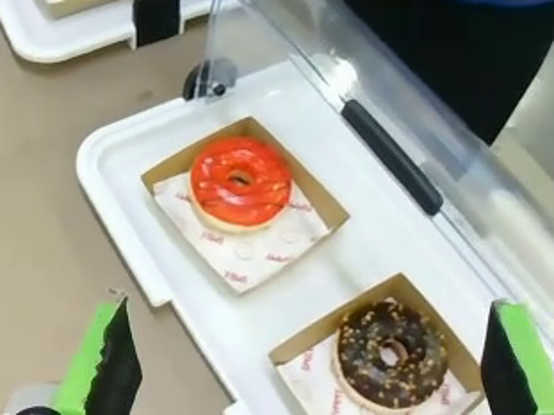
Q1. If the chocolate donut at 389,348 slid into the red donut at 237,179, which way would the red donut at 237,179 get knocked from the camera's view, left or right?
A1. Left

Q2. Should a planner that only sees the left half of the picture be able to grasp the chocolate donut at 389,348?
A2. No

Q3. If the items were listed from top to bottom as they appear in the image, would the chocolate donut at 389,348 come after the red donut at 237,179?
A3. Yes

